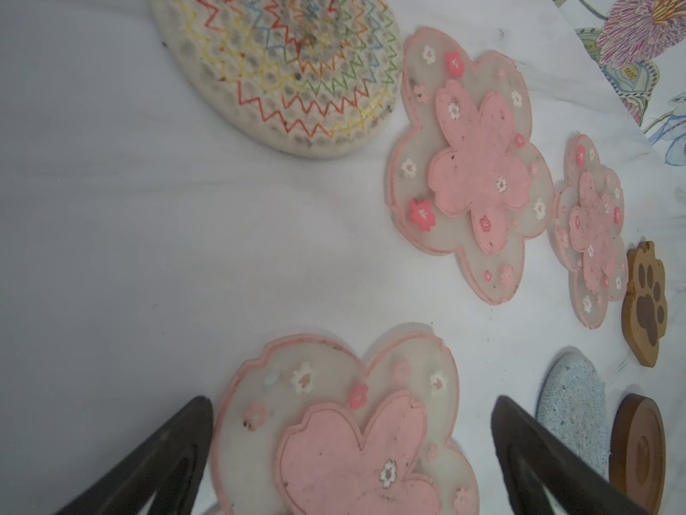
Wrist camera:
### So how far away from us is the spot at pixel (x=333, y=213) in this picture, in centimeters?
12.7 centimeters.

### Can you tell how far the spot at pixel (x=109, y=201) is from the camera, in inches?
It's about 3.5 inches away.

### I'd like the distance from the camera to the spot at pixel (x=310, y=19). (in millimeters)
The spot at pixel (x=310, y=19) sits about 118 millimeters away.

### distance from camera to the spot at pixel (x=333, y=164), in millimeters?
Approximately 128 millimeters.

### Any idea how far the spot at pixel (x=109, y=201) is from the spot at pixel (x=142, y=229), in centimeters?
Straight line: 1.2 centimeters.

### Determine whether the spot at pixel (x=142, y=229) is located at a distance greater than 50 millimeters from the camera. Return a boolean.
True

